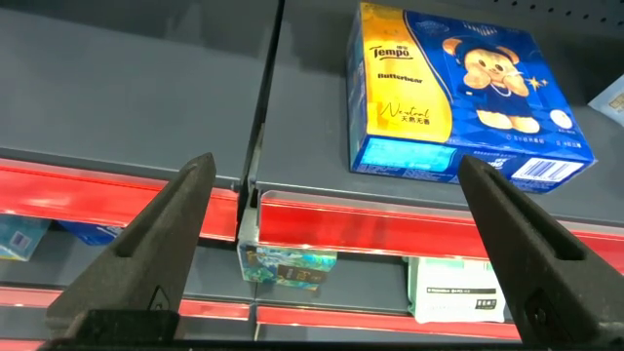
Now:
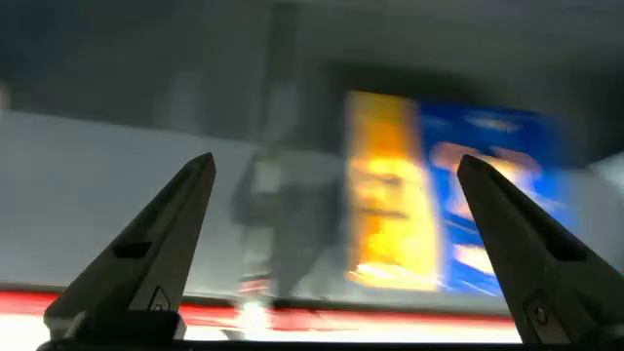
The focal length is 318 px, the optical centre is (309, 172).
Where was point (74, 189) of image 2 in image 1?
[54, 73]
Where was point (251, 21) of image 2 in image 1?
out of view
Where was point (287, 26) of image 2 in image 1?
out of view
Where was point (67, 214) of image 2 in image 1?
[41, 92]
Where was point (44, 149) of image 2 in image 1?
[29, 40]
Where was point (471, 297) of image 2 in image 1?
hidden
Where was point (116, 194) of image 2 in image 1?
[101, 81]
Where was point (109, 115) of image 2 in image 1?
[106, 23]
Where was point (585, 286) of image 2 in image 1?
on the gripper
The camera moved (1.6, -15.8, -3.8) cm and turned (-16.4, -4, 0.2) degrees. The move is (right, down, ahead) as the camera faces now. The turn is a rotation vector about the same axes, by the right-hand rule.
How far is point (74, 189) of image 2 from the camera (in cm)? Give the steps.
Same point in image 1: (54, 73)
Lens distortion: small
With the camera's turn undone = (54, 73) rotated by (16.4, 4, -0.2) degrees = (56, -30)
Disparity in y = -30 − 189 = -219 px
Pixels from centre = -30 − 172 = -202 px
Depth = (focal length × move down − pixels from centre × move ahead) / disparity = (318 × (-15.8) − (-202) × (-3.8)) / (-219) = (-5024.4 − 767.6) / (-219) = -5792 / (-219) = 26.4 cm
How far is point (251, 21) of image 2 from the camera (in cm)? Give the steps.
Same point in image 1: out of view, so can't triangulate
Depth ≈ 32.5 cm
